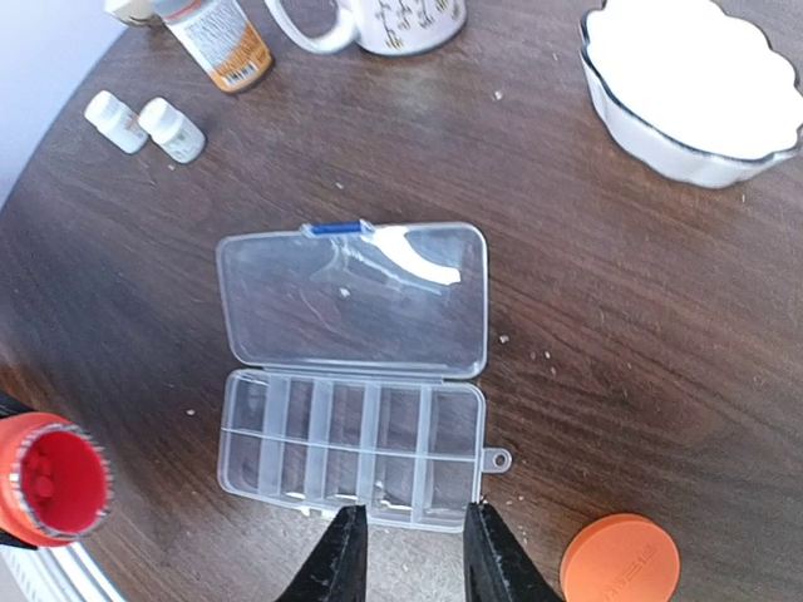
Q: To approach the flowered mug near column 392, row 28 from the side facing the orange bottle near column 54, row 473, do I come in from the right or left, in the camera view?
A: Left.
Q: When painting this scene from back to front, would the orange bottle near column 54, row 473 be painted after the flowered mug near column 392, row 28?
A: Yes.
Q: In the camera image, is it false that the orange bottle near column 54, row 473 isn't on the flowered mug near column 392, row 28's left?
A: Yes.
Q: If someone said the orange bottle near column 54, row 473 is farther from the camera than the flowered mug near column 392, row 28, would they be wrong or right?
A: Wrong.
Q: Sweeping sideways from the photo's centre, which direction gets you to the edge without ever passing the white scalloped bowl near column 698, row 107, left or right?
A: Left.
